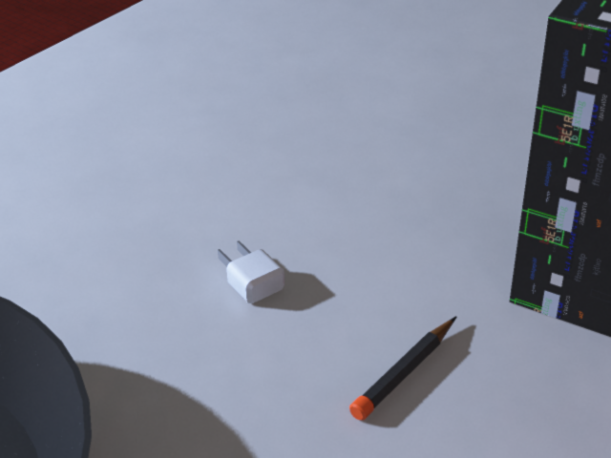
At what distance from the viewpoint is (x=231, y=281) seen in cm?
59.4

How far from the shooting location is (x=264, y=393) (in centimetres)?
53.8

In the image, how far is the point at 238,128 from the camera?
2.382ft

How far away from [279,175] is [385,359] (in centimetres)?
17.2

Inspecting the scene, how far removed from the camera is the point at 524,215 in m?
0.549

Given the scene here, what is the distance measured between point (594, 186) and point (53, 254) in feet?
0.998

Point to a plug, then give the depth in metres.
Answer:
(253, 274), 0.584 metres

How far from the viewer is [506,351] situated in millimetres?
558

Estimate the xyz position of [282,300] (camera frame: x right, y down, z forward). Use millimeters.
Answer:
(-13, 39, 592)

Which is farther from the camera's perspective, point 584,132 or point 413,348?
point 413,348

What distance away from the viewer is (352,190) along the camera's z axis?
67.0cm

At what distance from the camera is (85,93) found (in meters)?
0.763

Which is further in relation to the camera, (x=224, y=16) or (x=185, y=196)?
(x=224, y=16)

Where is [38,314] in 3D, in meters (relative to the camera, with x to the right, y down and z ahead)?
(-0.144, 0.046, 0.586)

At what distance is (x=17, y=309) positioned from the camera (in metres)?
0.522

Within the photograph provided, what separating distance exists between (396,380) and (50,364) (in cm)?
16.6

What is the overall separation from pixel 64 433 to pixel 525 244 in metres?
0.247

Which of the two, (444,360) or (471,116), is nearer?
(444,360)
